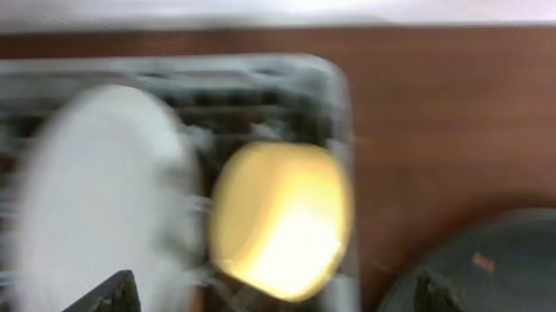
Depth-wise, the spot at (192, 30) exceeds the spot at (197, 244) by 0.071 m.
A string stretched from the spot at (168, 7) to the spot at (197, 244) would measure 0.228 m.
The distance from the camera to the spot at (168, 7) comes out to 0.411 m.
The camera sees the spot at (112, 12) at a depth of 0.415 m.
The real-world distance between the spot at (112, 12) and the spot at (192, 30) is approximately 0.081 m.
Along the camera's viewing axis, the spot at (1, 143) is 0.396 m out.
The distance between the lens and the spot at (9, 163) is 0.395 m.
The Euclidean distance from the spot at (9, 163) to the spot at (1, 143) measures 0.020 m.
